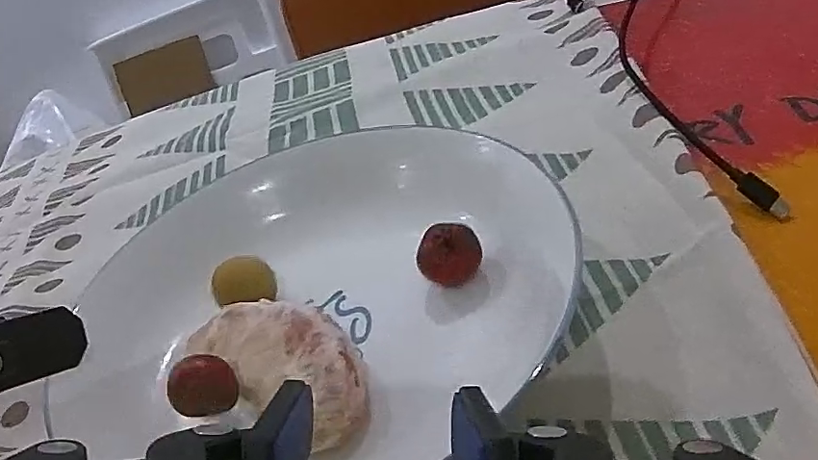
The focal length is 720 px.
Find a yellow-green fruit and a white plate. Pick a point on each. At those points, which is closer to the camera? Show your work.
Yellow-green fruit: at (242, 275), depth ≈ 29.4 cm
White plate: at (339, 211), depth ≈ 32.4 cm
Compare the depths: 29.4 < 32.4
Answer: yellow-green fruit
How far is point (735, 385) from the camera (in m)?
0.20
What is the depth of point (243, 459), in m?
0.10
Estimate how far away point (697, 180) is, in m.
0.27
